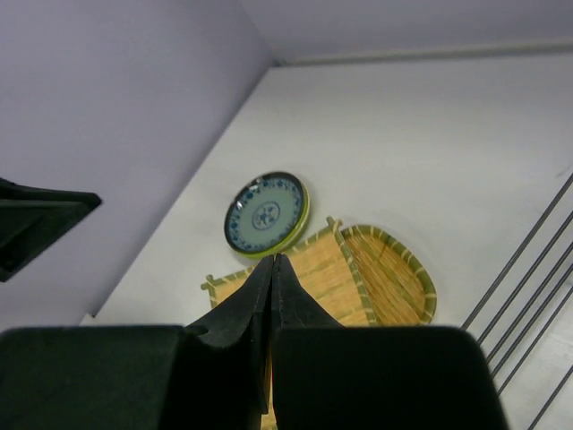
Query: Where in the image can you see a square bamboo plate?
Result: 313,273
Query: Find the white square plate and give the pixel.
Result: I don't see any white square plate in this image.
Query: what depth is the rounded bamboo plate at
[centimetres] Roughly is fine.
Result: That's 41cm.
